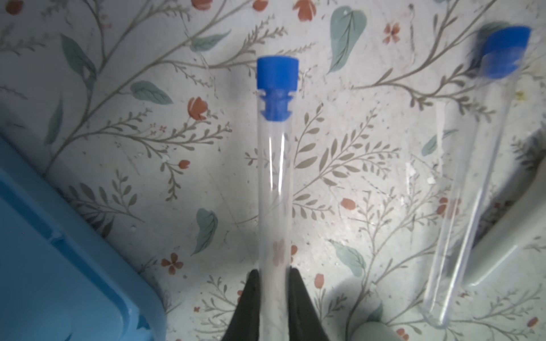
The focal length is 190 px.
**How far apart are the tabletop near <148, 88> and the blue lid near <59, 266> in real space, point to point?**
approx. 0.11 m

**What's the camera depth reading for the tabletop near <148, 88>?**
approx. 0.11 m

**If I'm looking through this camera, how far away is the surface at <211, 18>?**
approx. 0.10 m

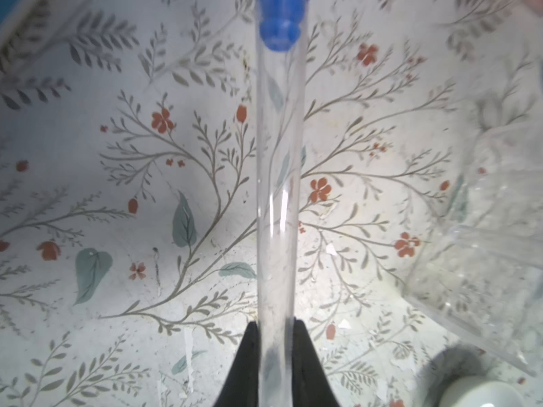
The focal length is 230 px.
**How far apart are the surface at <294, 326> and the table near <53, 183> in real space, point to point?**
approx. 0.15 m

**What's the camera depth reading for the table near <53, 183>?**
approx. 0.13 m

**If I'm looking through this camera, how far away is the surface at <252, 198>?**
approx. 0.15 m

